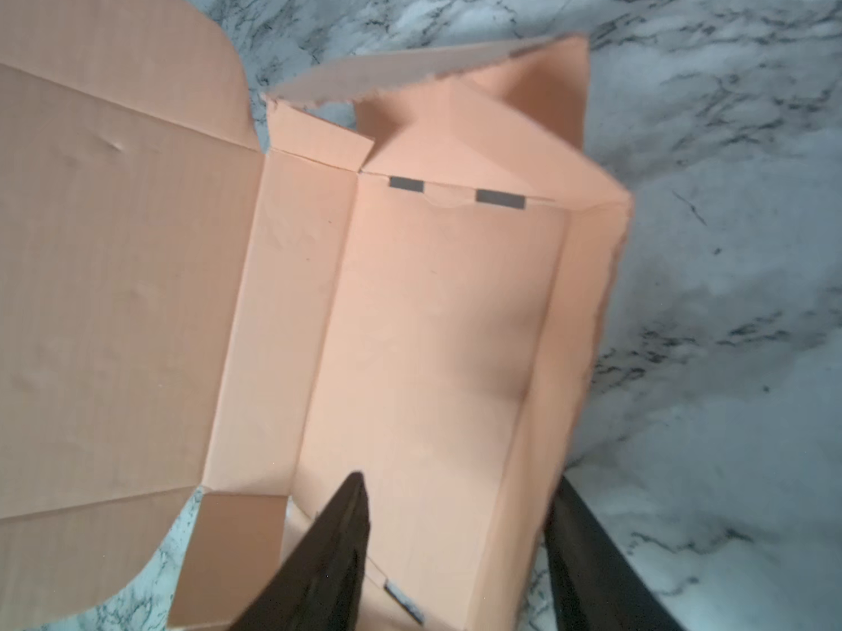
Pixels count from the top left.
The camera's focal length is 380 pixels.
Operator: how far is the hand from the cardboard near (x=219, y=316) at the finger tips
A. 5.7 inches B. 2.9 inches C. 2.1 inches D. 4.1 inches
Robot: D.
